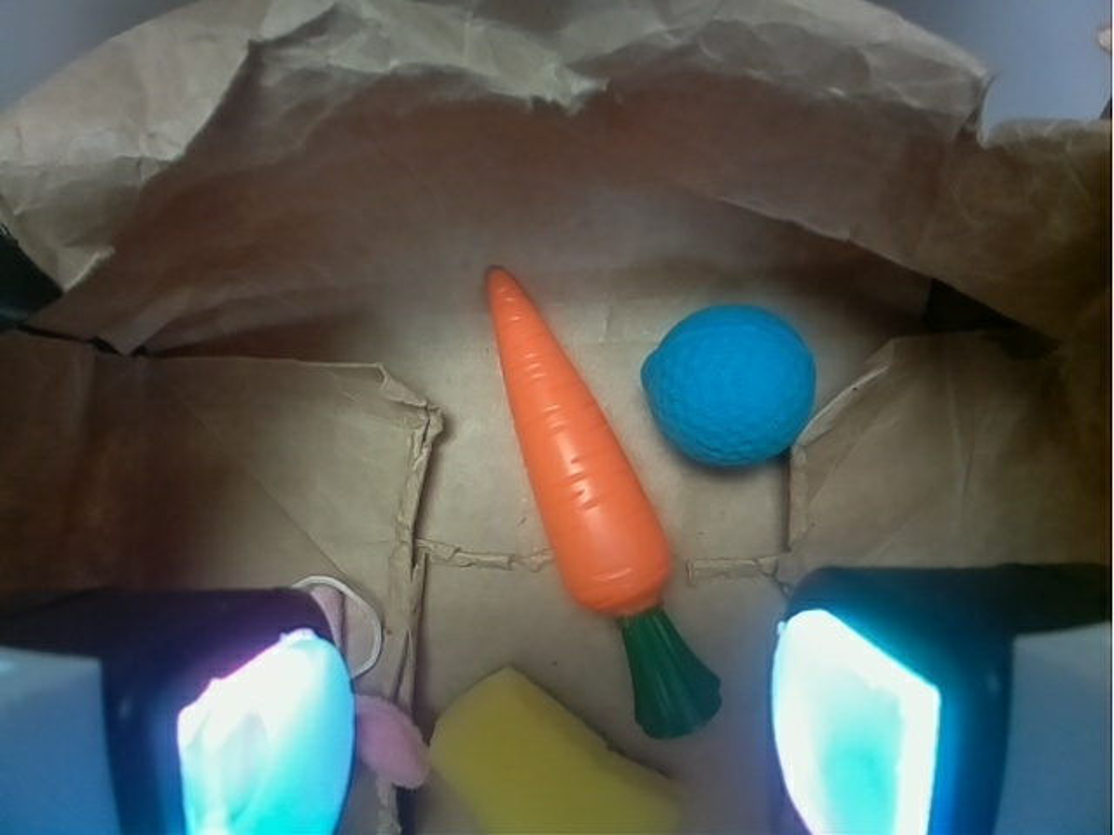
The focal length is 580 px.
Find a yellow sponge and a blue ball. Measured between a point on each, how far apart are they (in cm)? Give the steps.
Yellow sponge: pixel (542, 766), depth ≈ 13.1 cm
Blue ball: pixel (731, 381), depth ≈ 13.4 cm
Difference in the image plane ≈ 10.0 cm
Depth difference = 13.4 − 13.1 = 0.3 cm
Distance = √(difference in the image plane² + depth difference²) = √(10.0² + 0.3²) = 10.0 cm
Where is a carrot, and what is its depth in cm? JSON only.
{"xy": [582, 447], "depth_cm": 14.5}
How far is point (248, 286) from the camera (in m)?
0.16
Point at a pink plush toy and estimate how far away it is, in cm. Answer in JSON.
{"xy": [395, 740], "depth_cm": 13.6}
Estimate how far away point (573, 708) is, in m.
0.16
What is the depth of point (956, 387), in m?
0.15
